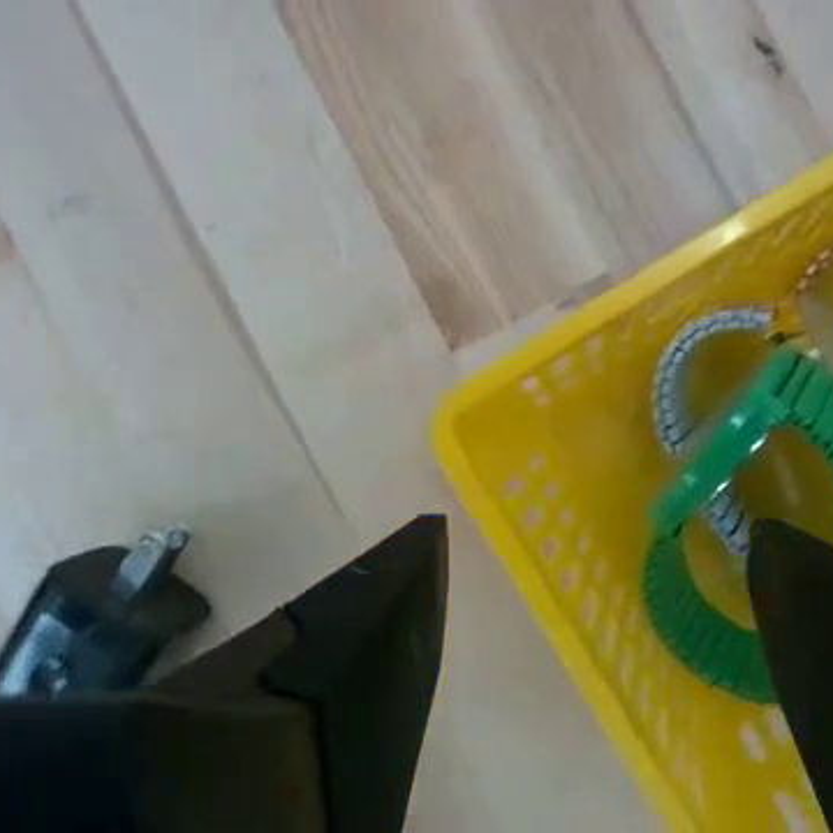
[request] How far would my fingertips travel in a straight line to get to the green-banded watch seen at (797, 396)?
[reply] 4.5 centimeters.
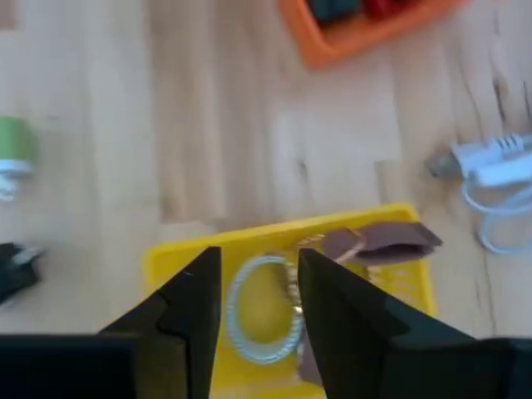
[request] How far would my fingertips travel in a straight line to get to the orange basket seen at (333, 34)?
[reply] 21.7 centimeters.
